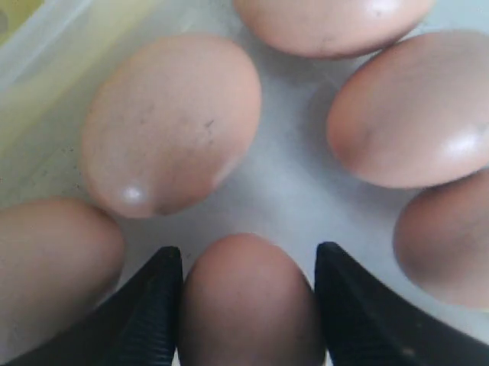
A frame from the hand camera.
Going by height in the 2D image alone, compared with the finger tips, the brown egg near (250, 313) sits lower.
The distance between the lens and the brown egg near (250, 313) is 9.2 centimeters.
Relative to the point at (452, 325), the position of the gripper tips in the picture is higher.
